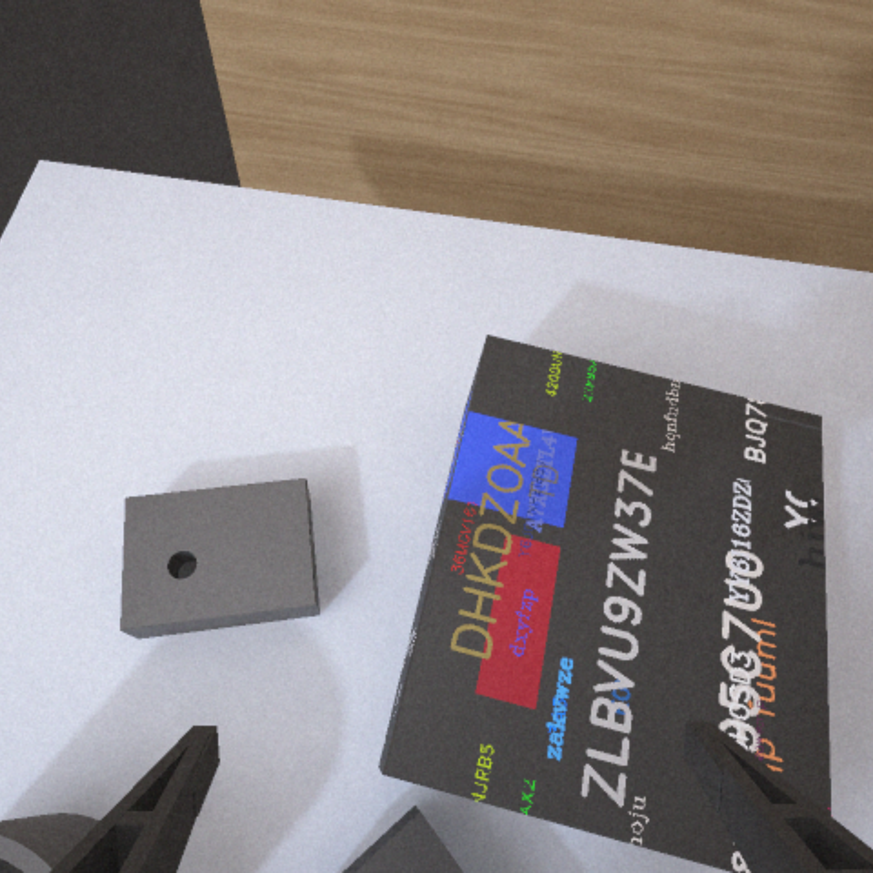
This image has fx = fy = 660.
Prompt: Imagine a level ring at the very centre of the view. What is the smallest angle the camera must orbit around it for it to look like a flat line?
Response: 65°.

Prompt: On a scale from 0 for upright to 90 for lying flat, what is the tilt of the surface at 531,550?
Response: 90°.

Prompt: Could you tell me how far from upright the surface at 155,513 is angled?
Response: 90°.

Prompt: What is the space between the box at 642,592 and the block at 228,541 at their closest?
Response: 0.037 m.

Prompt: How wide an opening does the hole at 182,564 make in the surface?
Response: 0.011 m.

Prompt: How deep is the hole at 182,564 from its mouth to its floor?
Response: 0.015 m.

